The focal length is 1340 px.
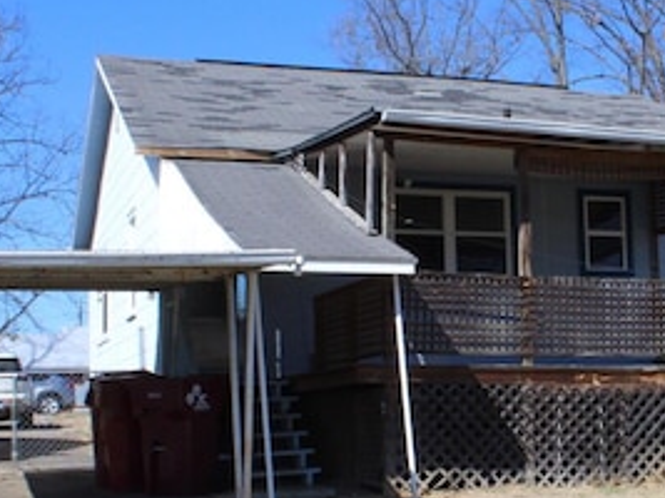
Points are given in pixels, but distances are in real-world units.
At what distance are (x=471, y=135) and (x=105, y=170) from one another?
934cm

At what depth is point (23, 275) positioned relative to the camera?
42.9 feet

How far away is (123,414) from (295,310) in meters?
2.84

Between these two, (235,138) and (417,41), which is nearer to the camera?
(235,138)

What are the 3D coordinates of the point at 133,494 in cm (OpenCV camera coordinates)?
(-205, 255, 1427)

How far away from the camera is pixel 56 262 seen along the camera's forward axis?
36.5 feet

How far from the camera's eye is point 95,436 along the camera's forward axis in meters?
15.6

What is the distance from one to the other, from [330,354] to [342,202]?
1.70 meters

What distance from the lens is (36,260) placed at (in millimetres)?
10913

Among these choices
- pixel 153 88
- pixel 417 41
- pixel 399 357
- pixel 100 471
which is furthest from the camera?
pixel 417 41

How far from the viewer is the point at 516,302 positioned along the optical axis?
1425 centimetres

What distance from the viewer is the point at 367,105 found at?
18.5 meters

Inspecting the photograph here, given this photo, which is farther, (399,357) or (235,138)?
(235,138)

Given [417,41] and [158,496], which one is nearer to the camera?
[158,496]

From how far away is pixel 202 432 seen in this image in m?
14.0

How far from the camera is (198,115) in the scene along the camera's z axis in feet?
56.8

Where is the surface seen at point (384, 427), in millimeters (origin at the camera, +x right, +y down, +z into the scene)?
(520, 1766, 13313)

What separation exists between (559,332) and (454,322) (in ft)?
4.28

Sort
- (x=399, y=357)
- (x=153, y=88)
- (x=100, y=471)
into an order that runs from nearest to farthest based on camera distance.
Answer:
(x=399, y=357), (x=100, y=471), (x=153, y=88)

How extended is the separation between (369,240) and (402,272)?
0.83m

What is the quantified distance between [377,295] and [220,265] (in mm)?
2672

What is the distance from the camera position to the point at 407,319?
1371cm

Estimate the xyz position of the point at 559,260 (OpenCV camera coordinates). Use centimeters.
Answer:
(302, 15, 1768)
